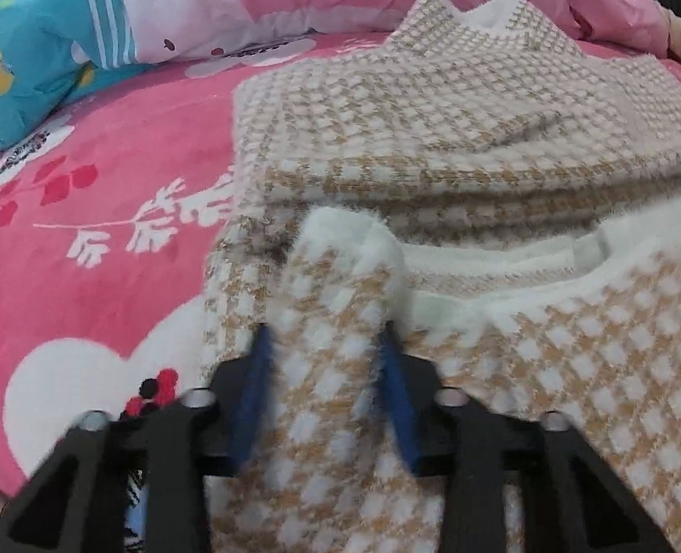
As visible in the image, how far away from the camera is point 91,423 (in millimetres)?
63

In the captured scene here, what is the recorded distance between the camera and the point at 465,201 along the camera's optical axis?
0.483 ft

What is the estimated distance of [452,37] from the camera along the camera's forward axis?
0.916 ft

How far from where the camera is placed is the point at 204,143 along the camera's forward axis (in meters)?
0.252

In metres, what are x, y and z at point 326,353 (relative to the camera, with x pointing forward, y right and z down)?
(0.109, -0.004, 0.024)

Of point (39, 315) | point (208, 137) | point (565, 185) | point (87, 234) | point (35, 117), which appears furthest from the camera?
point (35, 117)

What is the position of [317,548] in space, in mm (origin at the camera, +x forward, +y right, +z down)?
(83, -6, 82)

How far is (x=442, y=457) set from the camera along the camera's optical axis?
0.068m

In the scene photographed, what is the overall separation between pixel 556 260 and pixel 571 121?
3.83 inches

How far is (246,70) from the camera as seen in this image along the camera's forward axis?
0.383m

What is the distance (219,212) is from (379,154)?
4.03 inches

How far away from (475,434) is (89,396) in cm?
16.1

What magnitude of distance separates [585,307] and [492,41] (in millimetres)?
302

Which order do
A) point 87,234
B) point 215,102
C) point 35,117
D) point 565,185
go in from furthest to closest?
point 35,117, point 215,102, point 87,234, point 565,185

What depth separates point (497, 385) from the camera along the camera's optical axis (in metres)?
0.108

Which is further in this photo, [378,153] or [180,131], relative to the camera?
[180,131]

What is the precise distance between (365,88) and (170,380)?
0.188 metres

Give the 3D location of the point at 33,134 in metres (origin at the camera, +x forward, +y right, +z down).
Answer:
(0.433, -0.568, -0.249)

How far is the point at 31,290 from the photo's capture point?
0.578 feet

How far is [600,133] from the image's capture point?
148mm

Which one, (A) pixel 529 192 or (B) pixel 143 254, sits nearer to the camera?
(A) pixel 529 192

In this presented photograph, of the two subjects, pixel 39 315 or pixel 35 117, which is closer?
pixel 39 315
